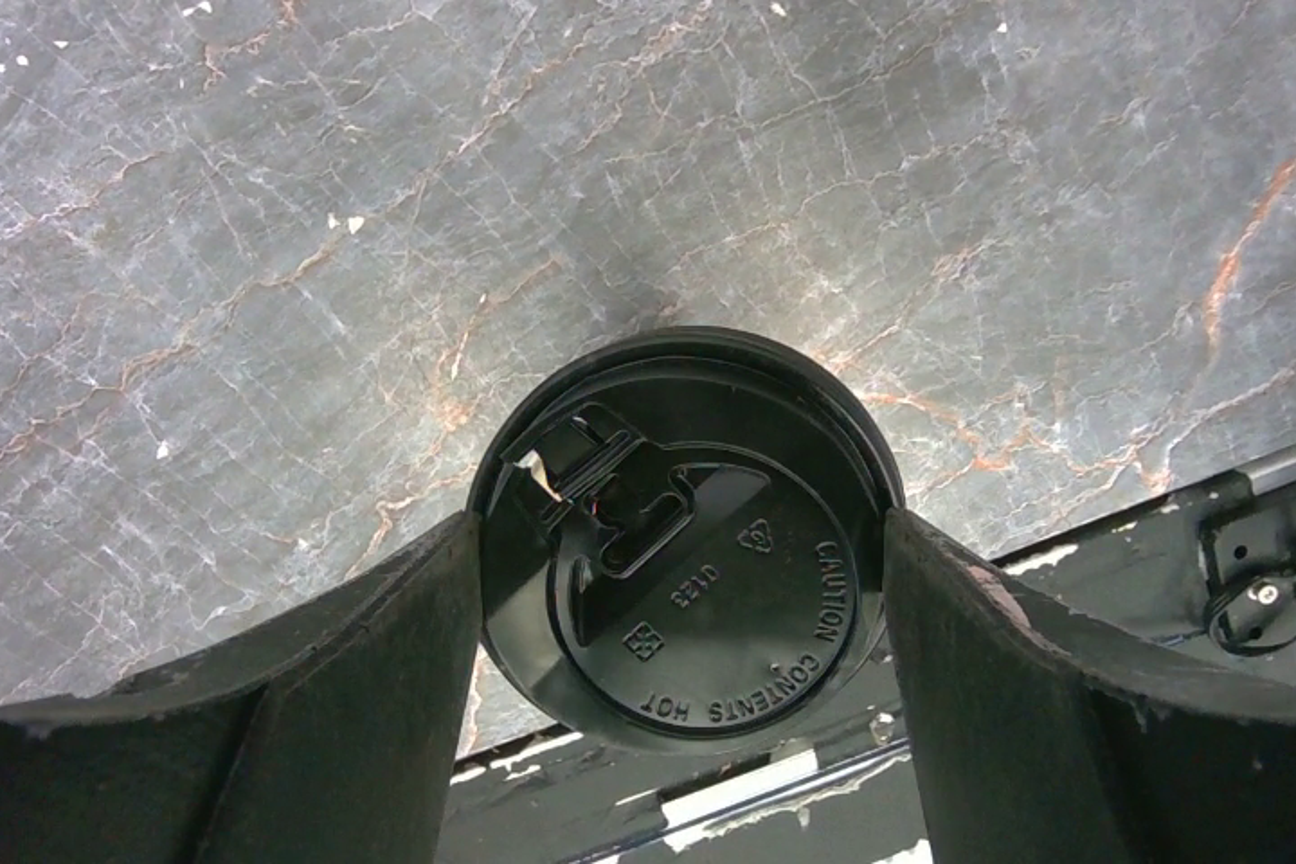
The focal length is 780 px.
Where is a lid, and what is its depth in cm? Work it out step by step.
Pixel: (688, 490)
Opposite edges: (645, 748), (713, 331)
Apparent span = √((713 - 645)² + (748 - 331)²) = 423 px
Actual span ≈ 8.3 cm
Distance = focal length · actual span / apparent span = 780 · 8.3 / 423 = 15.3 cm
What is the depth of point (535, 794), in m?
0.328
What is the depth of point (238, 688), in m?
0.072
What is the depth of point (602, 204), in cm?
27.4
